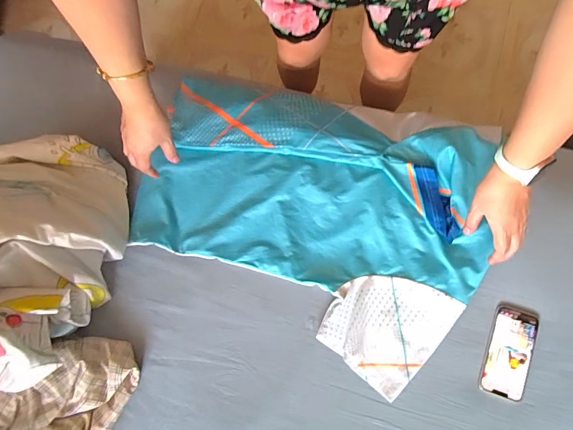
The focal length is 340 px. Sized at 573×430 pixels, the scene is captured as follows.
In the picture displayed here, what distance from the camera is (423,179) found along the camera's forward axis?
0.60m

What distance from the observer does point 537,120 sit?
34.5 cm

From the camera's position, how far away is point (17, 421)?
0.56 metres

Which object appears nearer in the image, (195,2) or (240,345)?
(240,345)

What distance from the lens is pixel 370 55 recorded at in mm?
702

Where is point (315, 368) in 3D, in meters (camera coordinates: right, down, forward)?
(0.055, 0.271, 0.588)

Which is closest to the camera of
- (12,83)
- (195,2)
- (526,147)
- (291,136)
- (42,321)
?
(526,147)

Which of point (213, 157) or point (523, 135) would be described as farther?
point (213, 157)

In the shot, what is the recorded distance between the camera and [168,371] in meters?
0.62

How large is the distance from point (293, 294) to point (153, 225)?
30.0cm

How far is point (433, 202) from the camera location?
0.59 m

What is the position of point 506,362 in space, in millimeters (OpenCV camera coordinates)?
(375, 249, 527)

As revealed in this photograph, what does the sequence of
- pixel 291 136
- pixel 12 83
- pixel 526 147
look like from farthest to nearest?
pixel 12 83, pixel 291 136, pixel 526 147

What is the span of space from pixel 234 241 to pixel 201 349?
201mm

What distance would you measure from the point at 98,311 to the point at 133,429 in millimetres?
208

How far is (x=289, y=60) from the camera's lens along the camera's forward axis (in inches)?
30.14

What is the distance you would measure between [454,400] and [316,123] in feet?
1.84

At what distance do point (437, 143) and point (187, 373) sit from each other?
60.7 centimetres

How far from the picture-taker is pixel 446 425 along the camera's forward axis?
1.757 feet

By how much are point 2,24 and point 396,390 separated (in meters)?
2.09

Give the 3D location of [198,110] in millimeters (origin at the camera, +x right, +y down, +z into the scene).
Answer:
(-176, -218, 737)

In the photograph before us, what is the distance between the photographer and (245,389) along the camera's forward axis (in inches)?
23.19

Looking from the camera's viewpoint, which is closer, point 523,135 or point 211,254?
point 523,135
